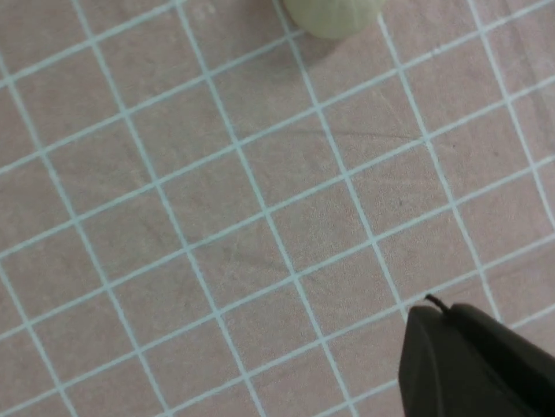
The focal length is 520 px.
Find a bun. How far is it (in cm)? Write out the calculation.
Pixel: (331, 17)
Edges: (292, 20), (375, 20)
Apparent size = 375 − 292 = 83 px
Real size ≈ 4.5 cm
Depth = focal length × real size ÷ apparent size = 520 × 4.5 ÷ 83 = 28.2 cm
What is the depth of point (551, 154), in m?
0.30
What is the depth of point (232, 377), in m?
0.30
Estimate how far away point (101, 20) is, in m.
0.28
